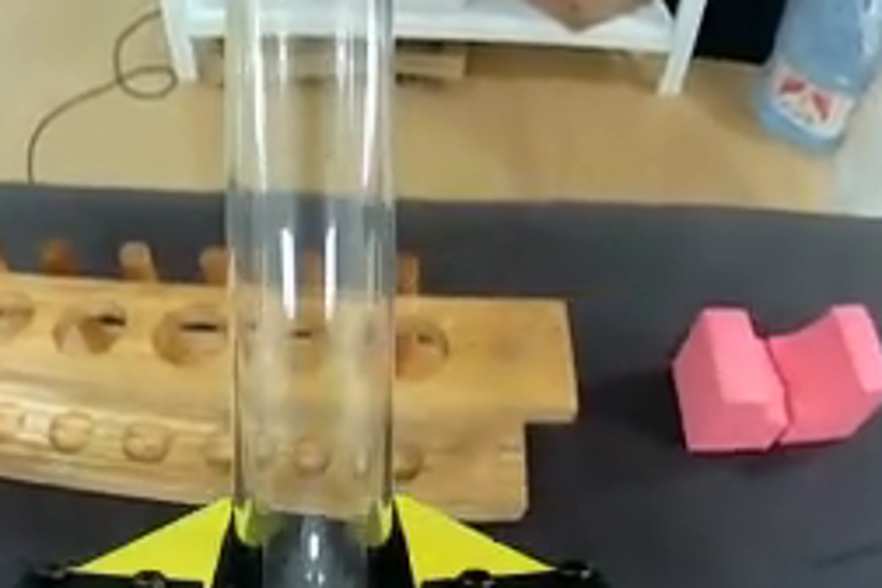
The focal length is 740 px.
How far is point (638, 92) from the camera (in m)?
1.598
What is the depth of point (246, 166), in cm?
9.3
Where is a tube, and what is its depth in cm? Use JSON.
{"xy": [306, 26], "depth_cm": 9.0}
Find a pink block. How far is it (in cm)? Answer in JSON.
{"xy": [726, 383], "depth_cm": 23.6}
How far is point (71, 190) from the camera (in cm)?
35.9
